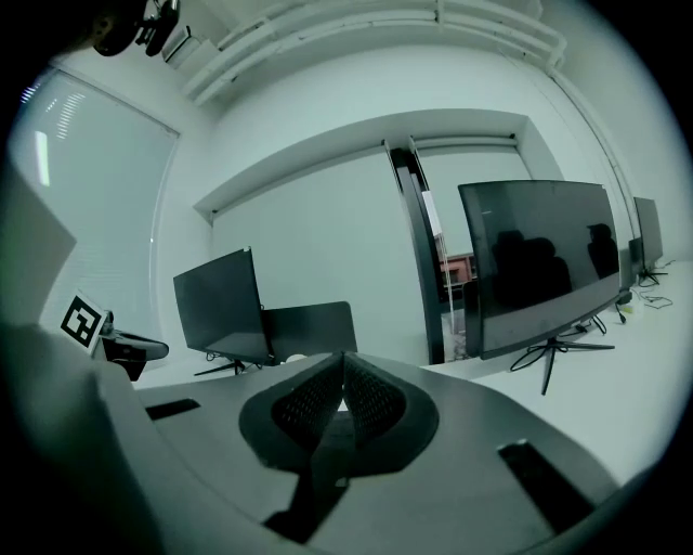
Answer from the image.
What's the length of the vector from the spot at pixel (392, 249) to the spot at pixel (247, 331) in centimetres? Answer: 62.1 cm
Am I right that the spot at pixel (435, 273) is closer to the camera than the spot at pixel (247, 331), or not? Answer: No
Find the depth of the spot at pixel (466, 235). (in centimetres) Answer: 62.9 cm
camera to the spot at pixel (392, 249) distance pls
(in centimetres) Answer: 67.2 cm
I need to know which is nearer the camera, the spot at pixel (296, 247) or the spot at pixel (476, 266). Answer: The spot at pixel (476, 266)
How far does the camera sit from the spot at pixel (262, 262) in centimetres? Answer: 84.1 cm
